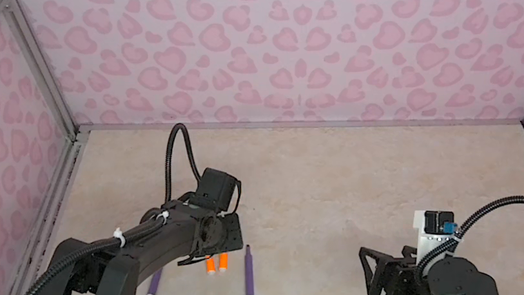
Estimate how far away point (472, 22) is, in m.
1.052
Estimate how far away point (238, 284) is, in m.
0.956
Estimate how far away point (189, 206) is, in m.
0.722
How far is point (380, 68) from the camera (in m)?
1.141
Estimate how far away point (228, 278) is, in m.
0.966
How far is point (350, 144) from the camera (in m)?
1.191
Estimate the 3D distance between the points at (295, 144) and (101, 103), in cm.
49.9
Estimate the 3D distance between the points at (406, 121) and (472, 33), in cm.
27.6
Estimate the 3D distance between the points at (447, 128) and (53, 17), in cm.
96.3
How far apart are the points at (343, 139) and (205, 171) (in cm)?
50.5
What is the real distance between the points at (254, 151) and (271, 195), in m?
0.142
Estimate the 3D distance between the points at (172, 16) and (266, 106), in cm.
32.3
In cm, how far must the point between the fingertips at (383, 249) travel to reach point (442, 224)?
13.9
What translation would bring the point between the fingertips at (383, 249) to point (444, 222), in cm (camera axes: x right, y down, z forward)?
5.6, -5.6, -11.6
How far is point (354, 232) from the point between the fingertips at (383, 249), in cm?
27.3
